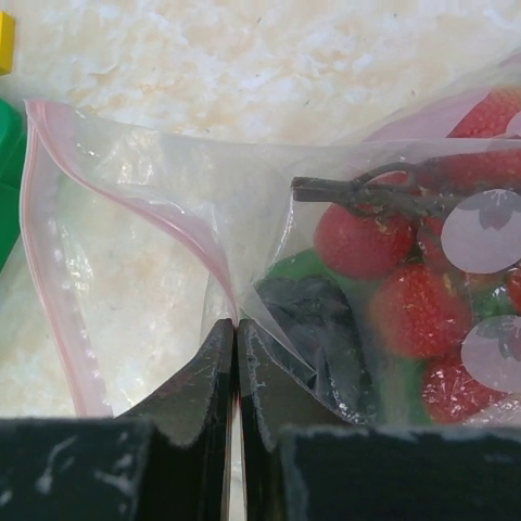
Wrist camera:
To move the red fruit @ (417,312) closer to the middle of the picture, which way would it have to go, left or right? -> left
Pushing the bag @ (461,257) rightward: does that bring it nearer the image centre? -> no
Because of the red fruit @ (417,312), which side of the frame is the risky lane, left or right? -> right
